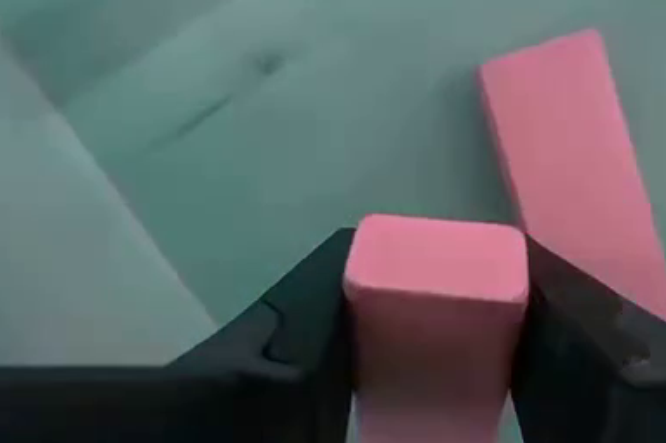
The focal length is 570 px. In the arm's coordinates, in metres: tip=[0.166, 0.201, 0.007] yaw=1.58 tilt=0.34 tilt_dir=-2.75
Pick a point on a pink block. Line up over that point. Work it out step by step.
Pink block: pixel (437, 297)
Going straight down, the gripper lands at: (428, 258)
Error right in the picture: about 0.003 m
Error up in the picture: about 0.001 m
Picture right, in the arm's axes = (cos(yaw), sin(yaw)) = (cos(1.58), sin(1.58)) = (-0.009, 1.000)
Picture up, in the arm's axes = (-sin(yaw), cos(yaw)) = (-1.000, -0.009)
Move = error right * picture right + error up * picture up = 0.003 * (-0.009, 1.000) + 0.001 * (-1.000, -0.009) = (-0.001, 0.003) m
Target = tip + move = (0.166, 0.201) + (-0.001, 0.003) = (0.165, 0.204) m
Length of the move = sqrt((-0.001)^2 + 0.003^2) = 0.003 m
Lined up to begin with (within 0.02 m)? 0.003 < 0.02, so yes
